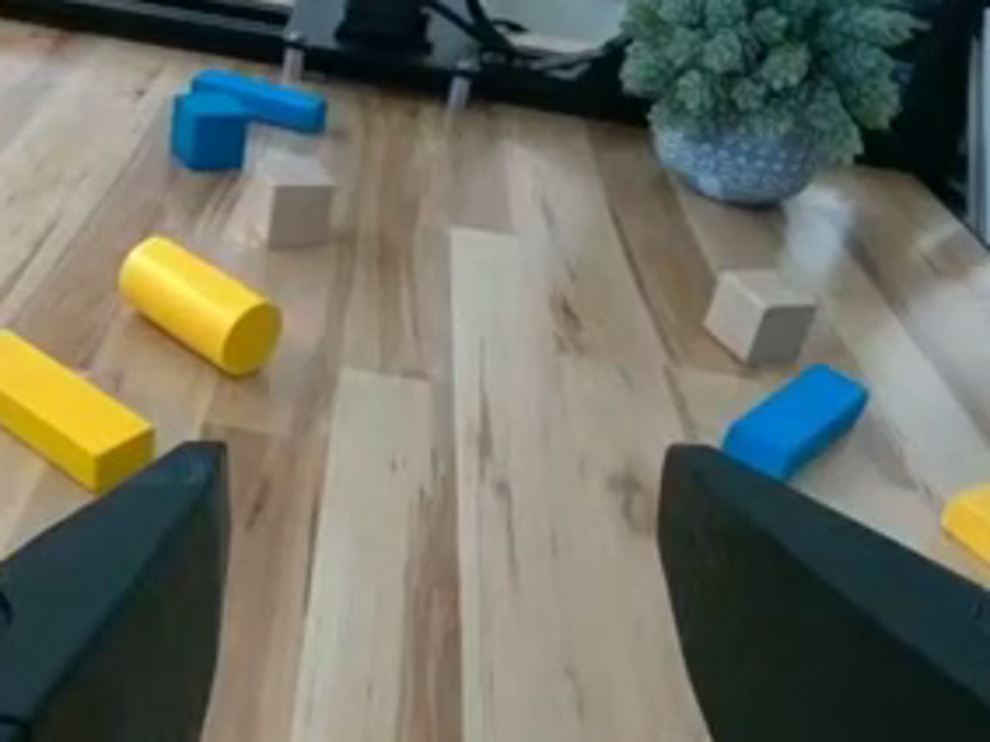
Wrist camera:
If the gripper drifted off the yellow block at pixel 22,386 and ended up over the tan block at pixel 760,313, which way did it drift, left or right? right
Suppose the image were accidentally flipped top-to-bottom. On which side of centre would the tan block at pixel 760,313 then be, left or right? right
